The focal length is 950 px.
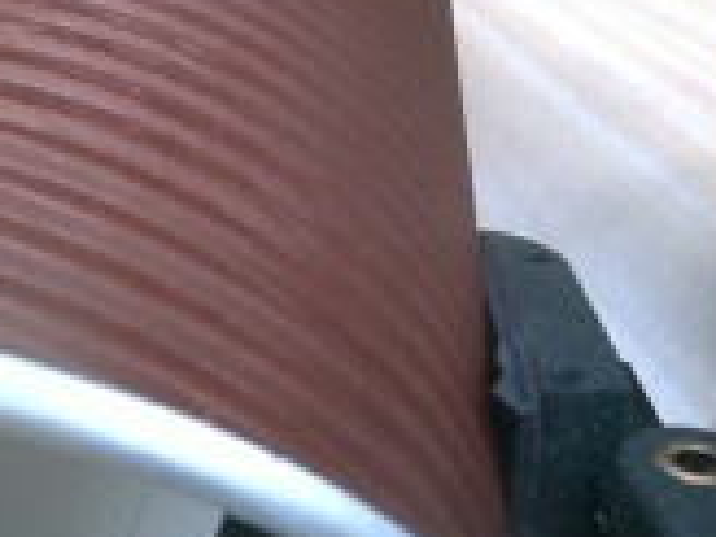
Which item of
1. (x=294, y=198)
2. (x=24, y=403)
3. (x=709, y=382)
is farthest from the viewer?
(x=709, y=382)

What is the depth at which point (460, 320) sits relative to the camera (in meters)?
0.085

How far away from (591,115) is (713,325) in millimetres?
74

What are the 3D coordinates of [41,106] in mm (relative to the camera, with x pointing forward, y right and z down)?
(65, -22, -11)

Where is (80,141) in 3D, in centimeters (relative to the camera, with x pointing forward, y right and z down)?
(6.4, -1.9, -0.9)

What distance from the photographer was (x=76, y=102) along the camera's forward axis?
66mm

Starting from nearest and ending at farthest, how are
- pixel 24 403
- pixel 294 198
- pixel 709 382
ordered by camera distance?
pixel 24 403, pixel 294 198, pixel 709 382

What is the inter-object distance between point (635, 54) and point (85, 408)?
0.811ft

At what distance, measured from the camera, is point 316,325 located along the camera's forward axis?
2.60 inches

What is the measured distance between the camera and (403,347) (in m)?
0.073

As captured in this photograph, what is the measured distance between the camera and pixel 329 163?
0.078 metres

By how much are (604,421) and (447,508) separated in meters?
0.018

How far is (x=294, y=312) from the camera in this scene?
0.065m

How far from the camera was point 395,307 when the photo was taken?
0.075 meters

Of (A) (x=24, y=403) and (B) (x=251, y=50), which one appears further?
(B) (x=251, y=50)

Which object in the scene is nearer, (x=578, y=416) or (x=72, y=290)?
(x=72, y=290)

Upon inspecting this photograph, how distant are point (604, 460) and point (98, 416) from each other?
0.142ft

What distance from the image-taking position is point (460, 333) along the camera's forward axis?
0.275ft

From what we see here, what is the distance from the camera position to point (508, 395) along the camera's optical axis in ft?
0.266

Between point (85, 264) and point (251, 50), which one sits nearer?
point (85, 264)

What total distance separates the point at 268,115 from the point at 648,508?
4.1 centimetres

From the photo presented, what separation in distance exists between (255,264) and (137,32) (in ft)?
0.074

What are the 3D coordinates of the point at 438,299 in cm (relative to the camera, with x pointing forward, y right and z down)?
(8.3, 0.7, 0.3)
